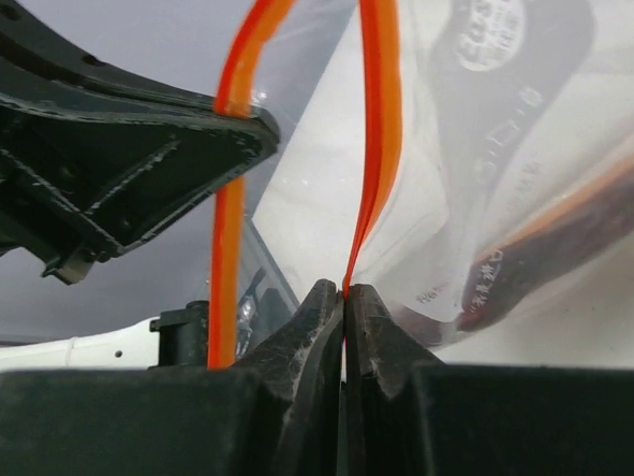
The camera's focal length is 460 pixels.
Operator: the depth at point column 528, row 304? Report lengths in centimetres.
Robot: Approx. 31.8 centimetres.
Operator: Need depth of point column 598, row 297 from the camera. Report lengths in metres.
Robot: Approx. 0.281 metres.
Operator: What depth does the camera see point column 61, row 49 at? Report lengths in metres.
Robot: Approx. 0.196 metres.
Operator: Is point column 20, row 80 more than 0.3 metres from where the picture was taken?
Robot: Nope.
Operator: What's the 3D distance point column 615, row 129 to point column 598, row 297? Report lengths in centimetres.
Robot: Approx. 11.1 centimetres.
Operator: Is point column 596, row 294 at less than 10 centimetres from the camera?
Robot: Nope.
